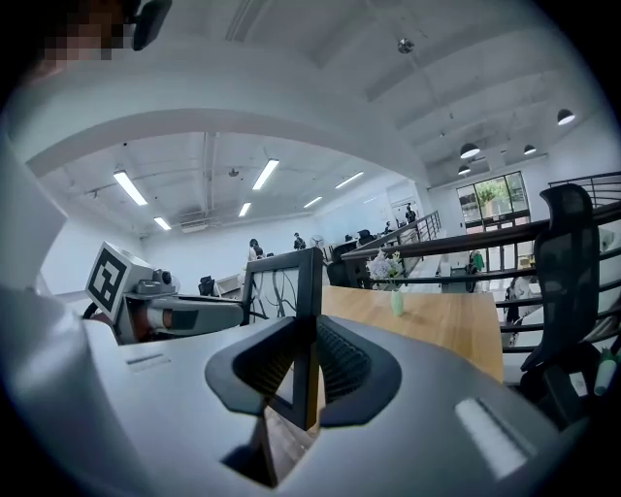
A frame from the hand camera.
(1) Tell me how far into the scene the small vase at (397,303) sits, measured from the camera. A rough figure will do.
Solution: 0.6 meters
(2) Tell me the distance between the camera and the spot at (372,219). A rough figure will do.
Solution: 5.3 meters
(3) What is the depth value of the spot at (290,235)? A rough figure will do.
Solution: 6.3 meters
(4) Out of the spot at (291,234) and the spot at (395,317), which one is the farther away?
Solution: the spot at (291,234)
